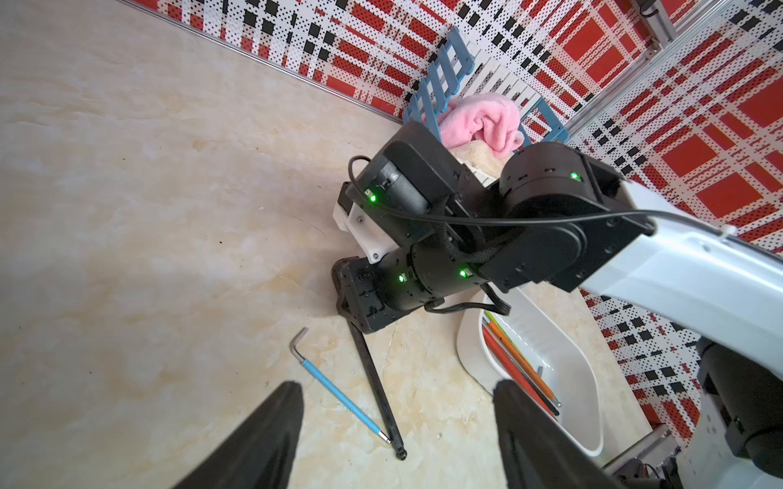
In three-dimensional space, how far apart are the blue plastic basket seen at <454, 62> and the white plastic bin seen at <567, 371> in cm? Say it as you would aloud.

sixty centimetres

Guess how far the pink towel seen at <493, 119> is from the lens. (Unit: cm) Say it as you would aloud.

fifty-six centimetres

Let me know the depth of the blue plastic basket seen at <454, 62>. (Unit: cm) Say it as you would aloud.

fifty-seven centimetres

